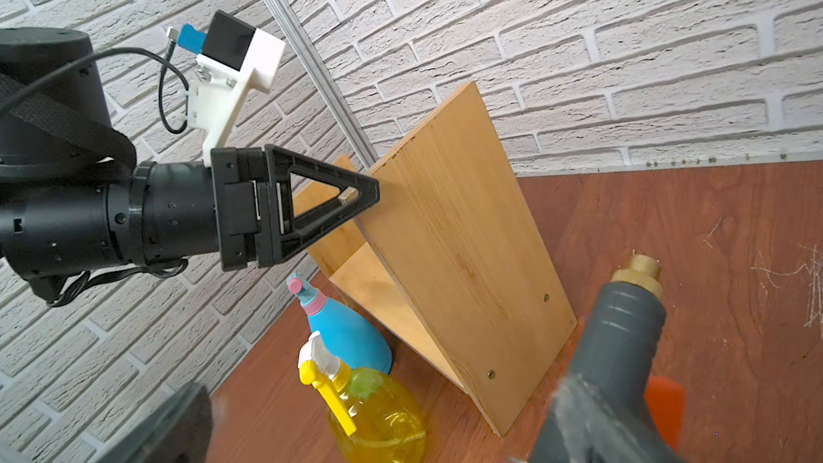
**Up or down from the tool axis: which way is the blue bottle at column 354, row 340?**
down

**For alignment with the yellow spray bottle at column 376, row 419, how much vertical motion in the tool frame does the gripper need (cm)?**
down by 27.8 cm

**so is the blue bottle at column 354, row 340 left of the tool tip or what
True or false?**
true

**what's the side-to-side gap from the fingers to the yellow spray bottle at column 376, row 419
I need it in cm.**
left by 1.5 cm

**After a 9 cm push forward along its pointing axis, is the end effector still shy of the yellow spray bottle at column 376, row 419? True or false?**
true

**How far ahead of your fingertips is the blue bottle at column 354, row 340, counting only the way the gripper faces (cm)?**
29.6 cm

